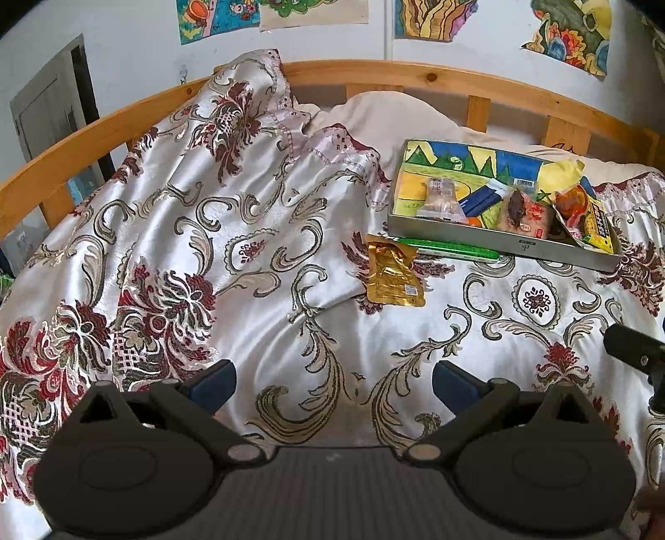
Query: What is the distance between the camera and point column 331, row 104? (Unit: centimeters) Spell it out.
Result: fifty-nine centimetres
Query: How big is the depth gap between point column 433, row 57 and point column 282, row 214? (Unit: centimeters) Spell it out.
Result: twelve centimetres
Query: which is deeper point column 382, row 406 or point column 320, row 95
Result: point column 320, row 95
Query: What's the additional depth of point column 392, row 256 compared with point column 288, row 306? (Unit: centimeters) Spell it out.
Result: eight centimetres
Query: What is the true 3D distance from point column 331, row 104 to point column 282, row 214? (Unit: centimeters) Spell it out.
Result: thirty-seven centimetres
